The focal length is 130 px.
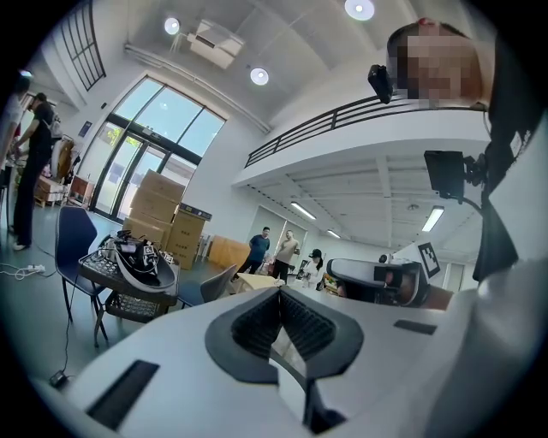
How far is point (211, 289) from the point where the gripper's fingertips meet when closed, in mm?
1028

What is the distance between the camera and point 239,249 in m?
3.785

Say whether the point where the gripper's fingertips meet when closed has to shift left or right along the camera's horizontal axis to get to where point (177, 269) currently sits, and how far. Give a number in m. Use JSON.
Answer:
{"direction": "left", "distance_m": 0.772}

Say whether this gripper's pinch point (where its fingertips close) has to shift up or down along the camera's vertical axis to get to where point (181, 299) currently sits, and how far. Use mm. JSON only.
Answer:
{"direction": "down", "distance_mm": 582}

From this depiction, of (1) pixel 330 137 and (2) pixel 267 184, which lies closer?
(1) pixel 330 137

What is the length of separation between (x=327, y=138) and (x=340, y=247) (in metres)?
5.001

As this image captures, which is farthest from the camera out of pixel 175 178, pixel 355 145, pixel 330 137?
pixel 175 178

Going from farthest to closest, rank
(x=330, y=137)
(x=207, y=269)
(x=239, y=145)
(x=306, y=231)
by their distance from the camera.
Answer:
(x=306, y=231) → (x=239, y=145) → (x=207, y=269) → (x=330, y=137)

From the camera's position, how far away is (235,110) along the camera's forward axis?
3468mm

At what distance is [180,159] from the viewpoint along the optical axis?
3.061m

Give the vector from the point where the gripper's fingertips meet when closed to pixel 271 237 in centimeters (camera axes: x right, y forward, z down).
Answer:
(-11.0, 485.4, 64.8)

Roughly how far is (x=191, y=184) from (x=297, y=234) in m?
4.558

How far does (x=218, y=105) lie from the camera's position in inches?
123.28

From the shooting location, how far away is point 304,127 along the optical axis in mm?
2377

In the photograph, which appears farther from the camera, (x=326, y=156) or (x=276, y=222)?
(x=276, y=222)

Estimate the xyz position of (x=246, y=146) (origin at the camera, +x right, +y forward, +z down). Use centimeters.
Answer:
(-93.2, 387.2, -239.9)

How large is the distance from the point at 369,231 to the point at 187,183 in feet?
20.227

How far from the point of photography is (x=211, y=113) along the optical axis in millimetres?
3276

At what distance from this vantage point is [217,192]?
3.566 m

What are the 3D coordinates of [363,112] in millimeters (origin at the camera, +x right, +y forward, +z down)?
(1316, 1350, -1588)

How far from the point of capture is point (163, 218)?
180.1cm

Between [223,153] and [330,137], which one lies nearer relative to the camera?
[330,137]

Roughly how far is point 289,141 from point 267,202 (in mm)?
2439

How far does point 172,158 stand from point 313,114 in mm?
3932

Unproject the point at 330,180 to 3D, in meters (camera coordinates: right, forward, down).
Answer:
(1.096, 2.335, -0.766)

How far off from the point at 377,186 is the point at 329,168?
0.916 metres

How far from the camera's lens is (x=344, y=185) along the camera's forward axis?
2.304 meters
